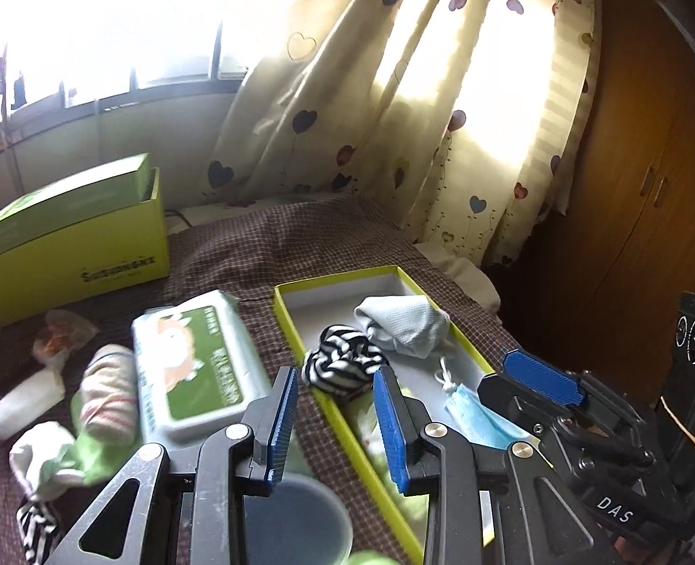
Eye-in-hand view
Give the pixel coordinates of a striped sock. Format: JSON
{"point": [344, 363]}

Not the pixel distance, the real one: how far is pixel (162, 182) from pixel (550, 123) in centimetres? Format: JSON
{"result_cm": 92.3}

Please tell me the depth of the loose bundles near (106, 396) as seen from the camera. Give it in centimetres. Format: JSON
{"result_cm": 13.9}

